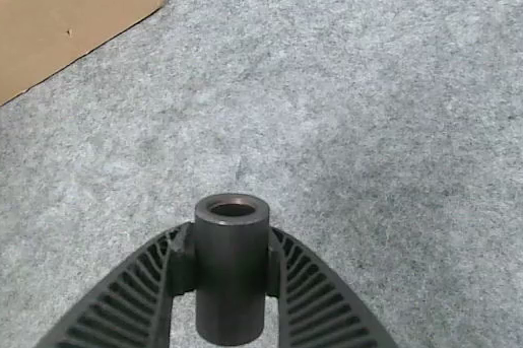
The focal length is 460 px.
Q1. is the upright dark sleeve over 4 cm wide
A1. no

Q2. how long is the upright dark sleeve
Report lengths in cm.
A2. 4.2 cm

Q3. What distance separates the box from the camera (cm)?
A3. 28.9 cm

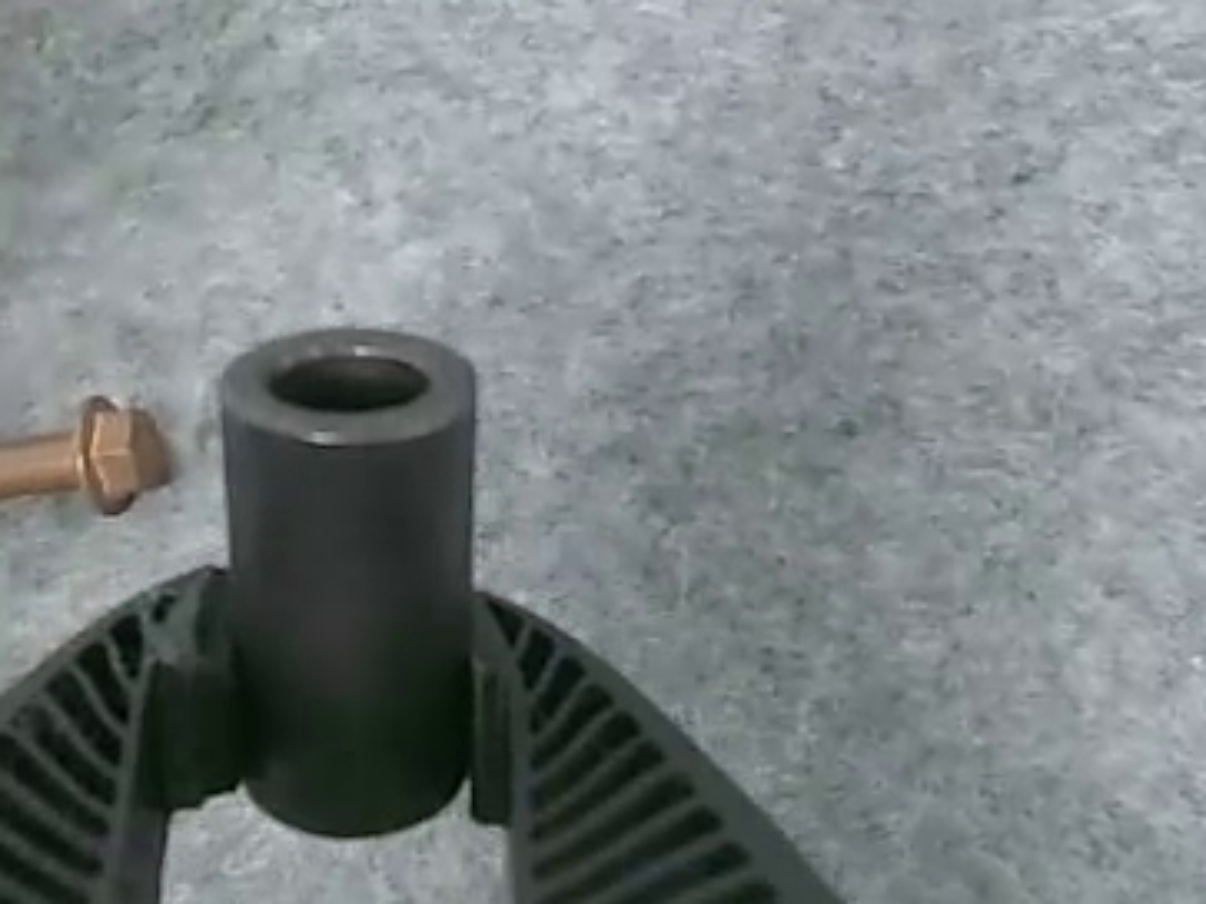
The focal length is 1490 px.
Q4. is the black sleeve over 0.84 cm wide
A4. yes

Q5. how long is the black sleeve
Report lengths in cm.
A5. 4.2 cm

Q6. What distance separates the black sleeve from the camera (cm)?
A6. 11.2 cm

